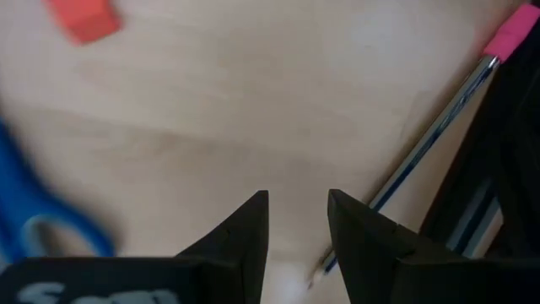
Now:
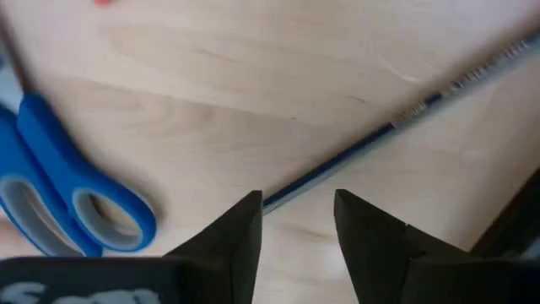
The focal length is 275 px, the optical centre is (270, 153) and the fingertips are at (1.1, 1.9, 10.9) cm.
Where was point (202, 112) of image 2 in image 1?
[163, 141]
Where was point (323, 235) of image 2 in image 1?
[275, 255]
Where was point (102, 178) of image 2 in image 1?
[59, 206]
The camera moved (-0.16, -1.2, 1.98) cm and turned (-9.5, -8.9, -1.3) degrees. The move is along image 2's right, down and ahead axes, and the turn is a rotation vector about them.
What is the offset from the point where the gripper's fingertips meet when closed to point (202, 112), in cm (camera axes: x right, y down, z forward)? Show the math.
In image 1: (163, 141)
Lens distortion: small
Corrected for the turn = (163, 141) rotated by (9.5, 8.9, 1.3) degrees = (209, 94)
Disparity in y = 94 - 112 = -18 px
Pixels from centre = 94 - 153 = -59 px
Depth = (focal length × move down - pixels from centre × move ahead) / disparity = (275 × (-1.2) - (-59) × 1.98) / (-18) = (-330 - (-116.82)) / (-18) = -213.18 / (-18) = 11.8 cm
Right of the camera = (x - centre x) × depth / focal length = (202 - 270) × 11.8 / 275 = -2.9 cm
Down from the camera = (y - centre y) × depth / focal length = (112 - 153) × 11.8 / 275 = -1.8 cm
From the fingertips = (right, down, depth) - fingertips = (-2.9, -1.8, 11.8) - (1.1, 1.9, 10.9) = (-4.0, -3.7, 0.9) cm
Between the fingers? no
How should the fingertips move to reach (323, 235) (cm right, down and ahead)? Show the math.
In image 1: (275, 255)
Lens distortion: small
Corrected for the turn = (275, 255) rotated by (9.5, 8.9, 1.3) degrees = (315, 207)
Disparity in y = 207 - 235 = -28 px
Pixels from centre = 207 - 153 = 54 px
Depth = (focal length × move down - pixels from centre × move ahead) / disparity = (275 × (-1.2) - 54 × 1.98) / (-28) = (-330 - 106.92) / (-28) = -436.92 / (-28) = 15.6 cm
Right of the camera = (x - centre x) × depth / focal length = (323 - 270) × 15.6 / 275 = 3.0 cm
Down from the camera = (y - centre y) × depth / focal length = (235 - 153) × 15.6 / 275 = 4.7 cm
From the fingertips = (right, down, depth) - fingertips = (3.0, 4.7, 15.6) - (1.1, 1.9, 10.9) = (1.9, 2.8, 4.7) cm
Between the fingers? no
